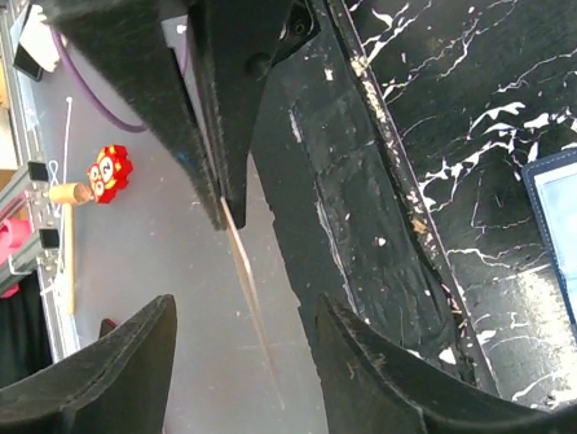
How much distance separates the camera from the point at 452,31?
1.228 feet

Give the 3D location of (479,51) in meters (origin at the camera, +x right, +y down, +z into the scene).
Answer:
(0.130, -0.113, 0.362)

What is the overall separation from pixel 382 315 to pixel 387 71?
0.189m

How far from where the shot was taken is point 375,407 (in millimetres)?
80

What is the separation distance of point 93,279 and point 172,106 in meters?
0.579

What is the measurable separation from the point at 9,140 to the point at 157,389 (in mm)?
2756

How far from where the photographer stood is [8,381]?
828mm

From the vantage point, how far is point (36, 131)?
774mm

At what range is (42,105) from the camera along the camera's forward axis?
764 mm

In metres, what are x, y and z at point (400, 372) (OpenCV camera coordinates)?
(0.019, 0.027, 0.088)

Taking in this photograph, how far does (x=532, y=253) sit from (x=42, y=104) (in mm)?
715

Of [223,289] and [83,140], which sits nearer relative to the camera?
[223,289]

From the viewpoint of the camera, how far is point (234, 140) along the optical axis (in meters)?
0.157

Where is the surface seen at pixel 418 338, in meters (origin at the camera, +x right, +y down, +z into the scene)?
(0.097, 0.091, 0.383)

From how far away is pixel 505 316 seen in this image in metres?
0.344

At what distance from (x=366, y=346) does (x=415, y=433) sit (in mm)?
39

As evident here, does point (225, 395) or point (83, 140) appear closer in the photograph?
point (225, 395)

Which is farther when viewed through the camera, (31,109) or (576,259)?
(31,109)

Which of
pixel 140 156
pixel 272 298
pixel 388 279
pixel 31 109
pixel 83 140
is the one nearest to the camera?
pixel 388 279

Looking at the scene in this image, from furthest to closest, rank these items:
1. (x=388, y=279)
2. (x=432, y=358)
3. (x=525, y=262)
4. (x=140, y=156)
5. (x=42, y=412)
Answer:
1. (x=140, y=156)
2. (x=388, y=279)
3. (x=432, y=358)
4. (x=525, y=262)
5. (x=42, y=412)

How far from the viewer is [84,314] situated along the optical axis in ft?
2.198

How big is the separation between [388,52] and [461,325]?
0.697 feet

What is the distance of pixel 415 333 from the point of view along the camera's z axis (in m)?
0.384
